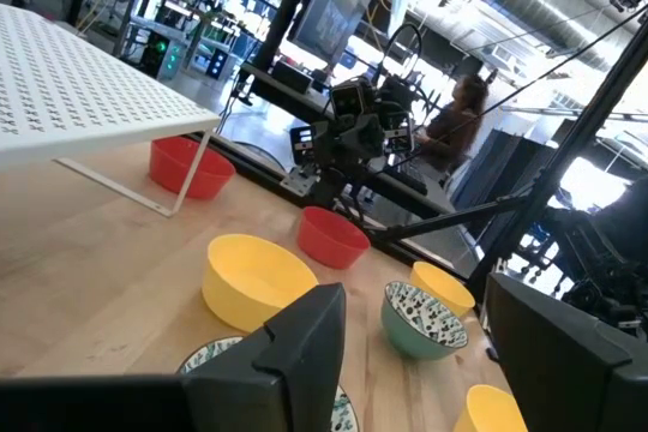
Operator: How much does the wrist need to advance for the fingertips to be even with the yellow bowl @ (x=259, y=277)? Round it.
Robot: 28 centimeters
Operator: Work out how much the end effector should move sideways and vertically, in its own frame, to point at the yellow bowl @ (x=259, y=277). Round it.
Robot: left by 14 centimeters; down by 15 centimeters
